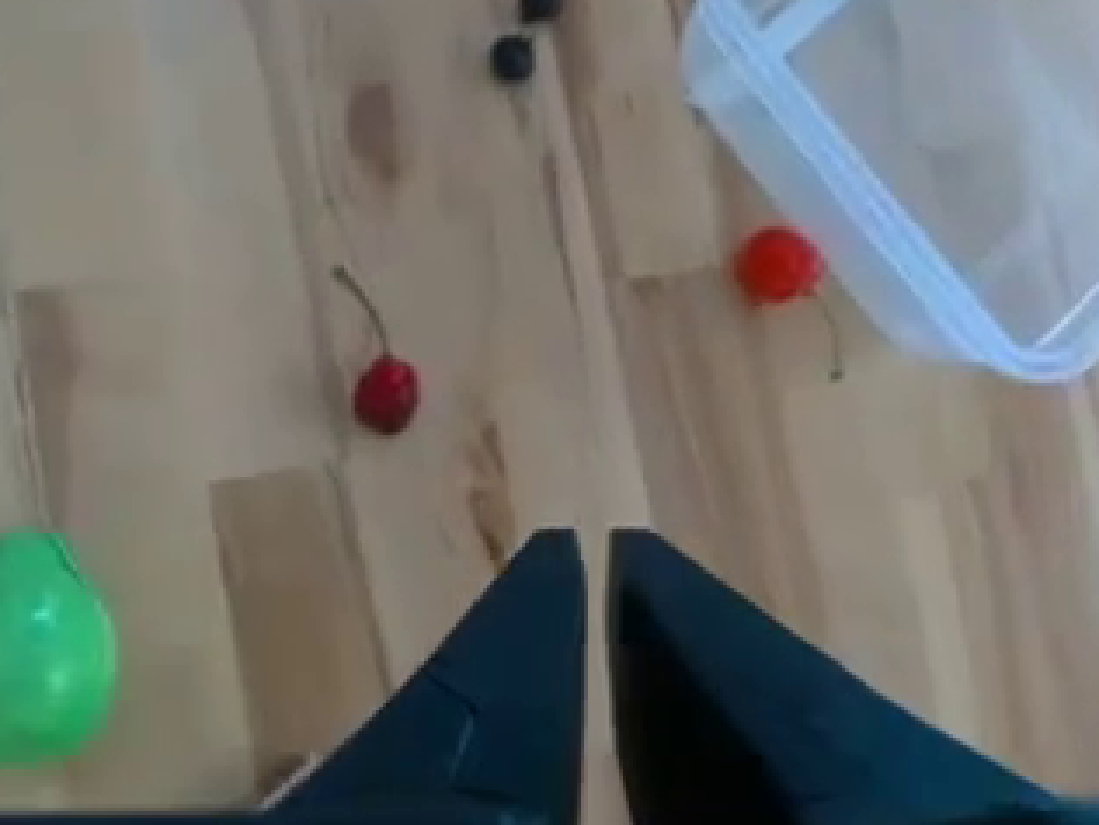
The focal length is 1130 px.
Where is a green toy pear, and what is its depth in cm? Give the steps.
Location: (15, 659)
Edges: (13, 534), (13, 764)
Size in the image = 764 - 534 = 230 px
True size: about 5.7 cm
Distance = focal length * true size / size in the image = 1130 * 5.7 / 230 = 28.0 cm
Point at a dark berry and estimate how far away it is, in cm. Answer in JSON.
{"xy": [512, 50], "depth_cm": 36.8}
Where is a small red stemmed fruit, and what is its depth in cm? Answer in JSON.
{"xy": [387, 391], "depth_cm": 33.8}
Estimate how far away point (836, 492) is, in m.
0.38
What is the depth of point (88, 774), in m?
0.31
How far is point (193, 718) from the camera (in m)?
0.32
